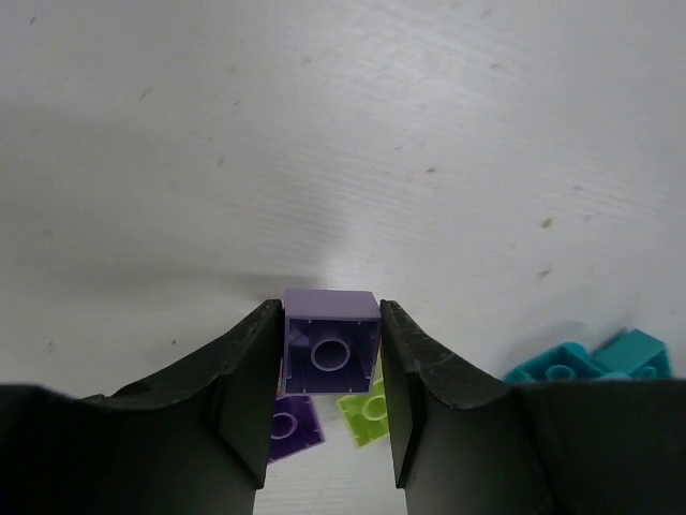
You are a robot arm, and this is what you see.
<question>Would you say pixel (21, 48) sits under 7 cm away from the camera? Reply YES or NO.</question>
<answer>NO</answer>
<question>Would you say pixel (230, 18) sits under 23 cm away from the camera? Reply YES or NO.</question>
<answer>YES</answer>
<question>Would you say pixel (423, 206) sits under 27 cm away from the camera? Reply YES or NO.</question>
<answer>YES</answer>
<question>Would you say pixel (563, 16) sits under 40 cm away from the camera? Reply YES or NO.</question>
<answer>YES</answer>
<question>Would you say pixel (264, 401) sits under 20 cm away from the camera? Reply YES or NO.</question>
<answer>YES</answer>
